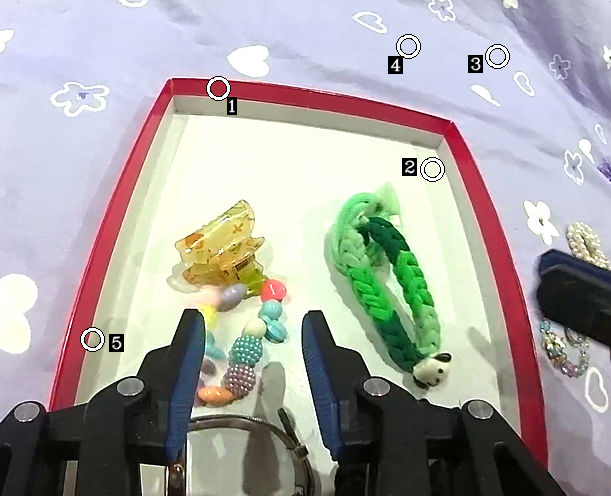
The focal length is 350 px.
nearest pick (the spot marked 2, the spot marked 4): the spot marked 2
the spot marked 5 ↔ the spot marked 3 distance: 20.6 inches
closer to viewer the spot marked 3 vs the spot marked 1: the spot marked 1
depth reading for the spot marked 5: 5.0 inches
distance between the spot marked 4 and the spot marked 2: 6.3 inches
